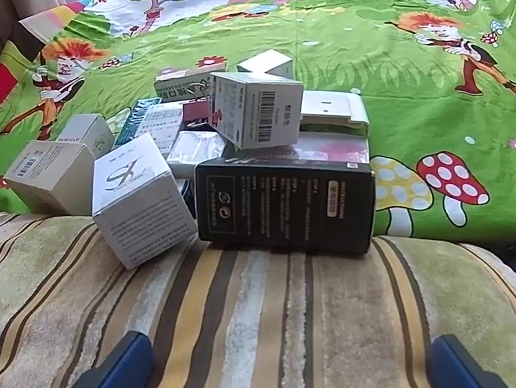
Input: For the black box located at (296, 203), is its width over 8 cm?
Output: No.
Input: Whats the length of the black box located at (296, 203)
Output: Roughly 8.3 cm.
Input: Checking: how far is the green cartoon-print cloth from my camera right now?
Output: Roughly 25.6 cm.
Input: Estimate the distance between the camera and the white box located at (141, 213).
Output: Roughly 14.0 cm.
